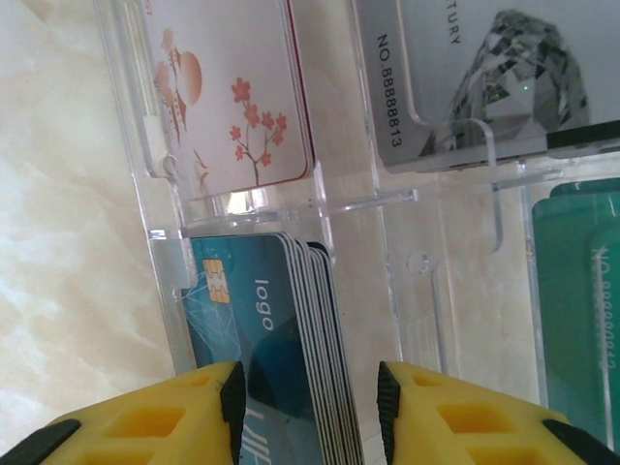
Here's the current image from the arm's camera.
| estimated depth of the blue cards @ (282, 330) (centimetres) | 7.8 |
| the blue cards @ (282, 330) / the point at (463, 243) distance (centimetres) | 12.5 |
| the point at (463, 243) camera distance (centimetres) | 17.6 |
